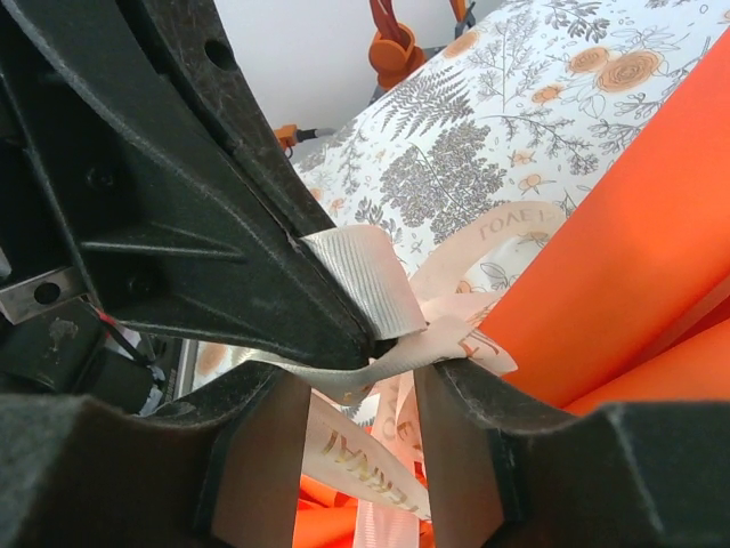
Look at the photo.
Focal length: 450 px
**depth of the ribbon at column 355, row 268
[mm] Number only.**
92

